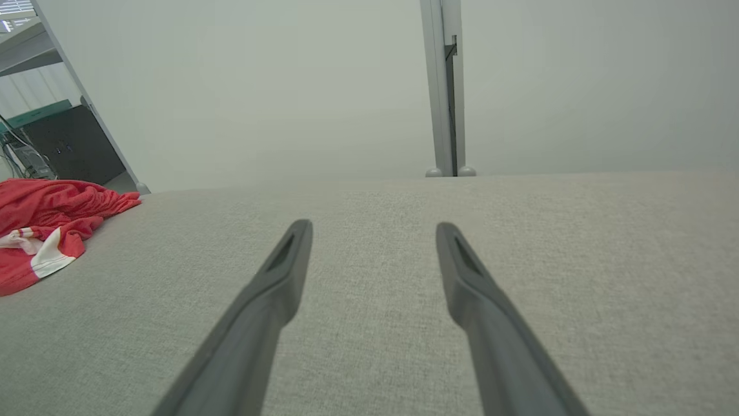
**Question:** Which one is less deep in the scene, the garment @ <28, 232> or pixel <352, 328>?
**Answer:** Pixel <352, 328>

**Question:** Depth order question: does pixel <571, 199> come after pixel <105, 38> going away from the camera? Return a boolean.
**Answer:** False

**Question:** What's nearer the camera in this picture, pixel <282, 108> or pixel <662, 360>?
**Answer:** Pixel <662, 360>

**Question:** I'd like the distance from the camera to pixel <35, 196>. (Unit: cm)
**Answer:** 41.7 cm

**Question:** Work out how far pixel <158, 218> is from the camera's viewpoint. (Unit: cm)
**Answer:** 46.1 cm

